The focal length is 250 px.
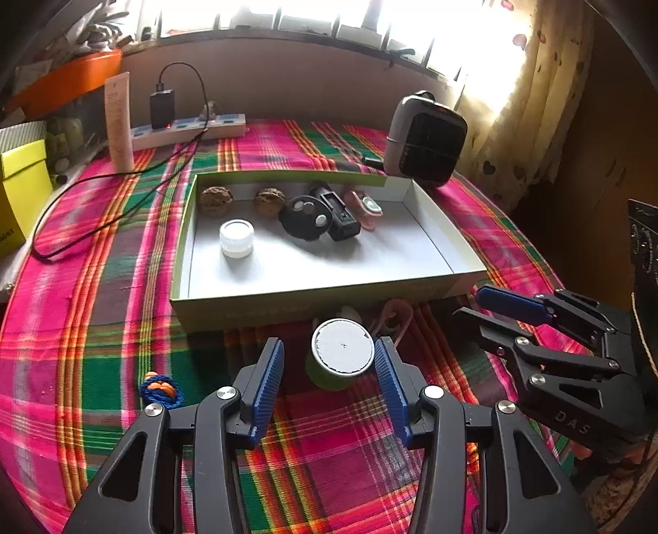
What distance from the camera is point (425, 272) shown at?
225mm

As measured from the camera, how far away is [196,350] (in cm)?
13.7

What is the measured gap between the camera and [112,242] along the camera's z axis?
0.560 feet

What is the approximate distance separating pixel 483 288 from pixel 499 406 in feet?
0.371

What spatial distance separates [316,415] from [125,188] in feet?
1.052

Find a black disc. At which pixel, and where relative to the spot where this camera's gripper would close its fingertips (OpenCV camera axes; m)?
[306, 217], offset (-0.019, -0.087, 0.081)

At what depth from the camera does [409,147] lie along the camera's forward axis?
0.300 m

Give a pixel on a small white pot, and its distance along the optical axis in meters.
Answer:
[237,238], 0.178 meters

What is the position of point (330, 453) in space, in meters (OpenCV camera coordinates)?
(0.001, 0.096, 0.116)

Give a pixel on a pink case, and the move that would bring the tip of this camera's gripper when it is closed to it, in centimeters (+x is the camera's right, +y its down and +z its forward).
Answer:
(366, 206), offset (3.6, -10.5, 10.5)

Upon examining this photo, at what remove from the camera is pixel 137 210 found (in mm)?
202

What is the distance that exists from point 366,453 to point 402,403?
7.3 cm

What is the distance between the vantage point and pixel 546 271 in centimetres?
30.4

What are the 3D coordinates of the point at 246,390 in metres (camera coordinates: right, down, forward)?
(-0.029, 0.039, 0.080)

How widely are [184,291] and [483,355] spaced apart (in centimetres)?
23.3

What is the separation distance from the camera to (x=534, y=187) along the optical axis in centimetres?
74.0

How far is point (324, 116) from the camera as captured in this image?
53.8 cm

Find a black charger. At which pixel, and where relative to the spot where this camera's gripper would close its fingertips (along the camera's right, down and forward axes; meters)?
[339,214], offset (0.010, -0.092, 0.090)

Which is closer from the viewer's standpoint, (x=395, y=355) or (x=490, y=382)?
(x=395, y=355)

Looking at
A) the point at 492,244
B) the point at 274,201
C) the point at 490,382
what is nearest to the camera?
the point at 490,382

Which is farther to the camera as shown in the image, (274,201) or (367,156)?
(367,156)
